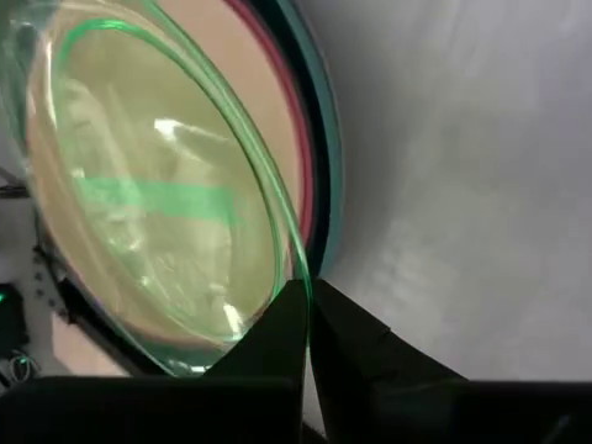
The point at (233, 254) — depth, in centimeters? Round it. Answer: Somewhere near 21 centimeters.
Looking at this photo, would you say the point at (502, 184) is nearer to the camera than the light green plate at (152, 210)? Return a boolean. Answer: True
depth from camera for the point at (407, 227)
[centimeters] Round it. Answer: It's 19 centimeters away.
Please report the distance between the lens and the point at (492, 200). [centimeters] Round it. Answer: Roughly 17 centimeters from the viewpoint.
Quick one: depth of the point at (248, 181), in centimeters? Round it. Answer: About 20 centimeters from the camera.
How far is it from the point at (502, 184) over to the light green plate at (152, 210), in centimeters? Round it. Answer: About 17 centimeters, straight-line.
